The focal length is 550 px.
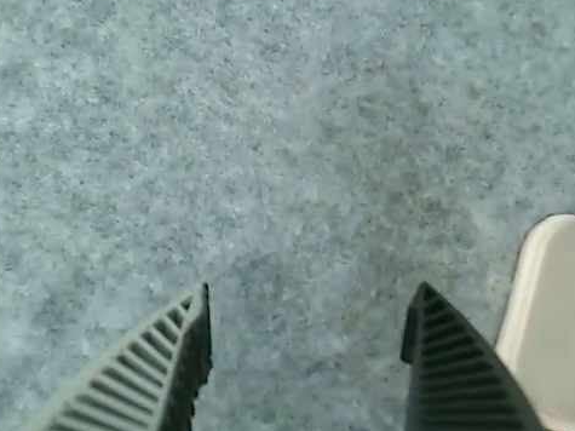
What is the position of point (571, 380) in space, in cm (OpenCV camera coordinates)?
(7.9, 4.6, 15.3)

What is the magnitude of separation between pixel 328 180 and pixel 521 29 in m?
0.089

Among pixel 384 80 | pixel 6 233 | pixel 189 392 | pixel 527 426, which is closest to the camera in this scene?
pixel 527 426

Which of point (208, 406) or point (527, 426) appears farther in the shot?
point (208, 406)

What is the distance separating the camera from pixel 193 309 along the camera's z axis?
4.59 inches

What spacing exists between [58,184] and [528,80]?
0.160 m

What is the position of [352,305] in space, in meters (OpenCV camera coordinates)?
(0.021, 0.029, 0.173)

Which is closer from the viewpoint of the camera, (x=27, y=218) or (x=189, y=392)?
(x=189, y=392)

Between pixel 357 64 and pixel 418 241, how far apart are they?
0.063 metres

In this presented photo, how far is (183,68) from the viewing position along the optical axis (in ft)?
0.576

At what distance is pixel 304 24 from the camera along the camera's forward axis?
0.614 ft

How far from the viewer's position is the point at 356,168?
182 millimetres

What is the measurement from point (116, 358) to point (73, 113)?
94mm

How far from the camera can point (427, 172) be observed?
0.187 m

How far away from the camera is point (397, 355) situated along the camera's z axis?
172 mm

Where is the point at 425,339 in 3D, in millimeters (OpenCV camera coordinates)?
(28, 25, 110)

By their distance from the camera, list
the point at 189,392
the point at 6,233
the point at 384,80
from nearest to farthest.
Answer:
1. the point at 189,392
2. the point at 6,233
3. the point at 384,80

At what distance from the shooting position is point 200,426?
15.8 cm

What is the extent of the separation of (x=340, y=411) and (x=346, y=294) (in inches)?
1.40

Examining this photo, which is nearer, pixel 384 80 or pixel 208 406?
pixel 208 406

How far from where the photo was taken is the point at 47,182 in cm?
16.1

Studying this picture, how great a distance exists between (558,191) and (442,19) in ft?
0.238

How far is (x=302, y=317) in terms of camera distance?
6.64 inches
